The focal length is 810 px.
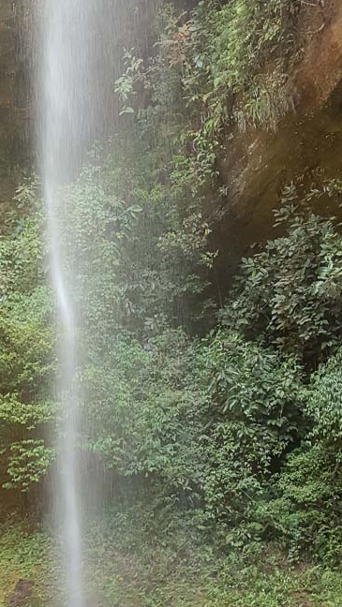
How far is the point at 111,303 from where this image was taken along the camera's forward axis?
43.2 feet

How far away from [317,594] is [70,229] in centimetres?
716

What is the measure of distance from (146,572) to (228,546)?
48.8 inches

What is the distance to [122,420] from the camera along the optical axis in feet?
37.8

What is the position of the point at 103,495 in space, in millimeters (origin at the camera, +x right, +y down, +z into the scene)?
(-990, 2832, 11683)

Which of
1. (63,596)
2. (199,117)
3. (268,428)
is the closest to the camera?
(63,596)

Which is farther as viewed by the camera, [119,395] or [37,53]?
[37,53]

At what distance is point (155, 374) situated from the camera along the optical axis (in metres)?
12.9

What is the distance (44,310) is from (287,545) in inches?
195

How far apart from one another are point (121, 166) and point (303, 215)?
13.2 ft

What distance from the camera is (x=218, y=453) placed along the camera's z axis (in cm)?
1173

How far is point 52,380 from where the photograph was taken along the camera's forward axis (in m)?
11.6

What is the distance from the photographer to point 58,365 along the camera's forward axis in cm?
1166

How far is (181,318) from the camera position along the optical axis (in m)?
14.4

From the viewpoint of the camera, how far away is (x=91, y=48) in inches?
679

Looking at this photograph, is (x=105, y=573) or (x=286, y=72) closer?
(x=105, y=573)

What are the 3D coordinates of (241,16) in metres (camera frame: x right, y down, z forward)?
(1.08, -4.52, 13.89)

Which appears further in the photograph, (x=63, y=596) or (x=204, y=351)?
(x=204, y=351)

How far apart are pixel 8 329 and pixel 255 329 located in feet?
14.2

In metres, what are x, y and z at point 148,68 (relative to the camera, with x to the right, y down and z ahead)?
(-0.49, -4.57, 16.83)

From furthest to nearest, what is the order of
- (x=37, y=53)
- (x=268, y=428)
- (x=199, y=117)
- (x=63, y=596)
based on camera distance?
(x=37, y=53)
(x=199, y=117)
(x=268, y=428)
(x=63, y=596)

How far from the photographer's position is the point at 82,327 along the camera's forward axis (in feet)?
40.8

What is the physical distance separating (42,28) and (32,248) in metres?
5.86
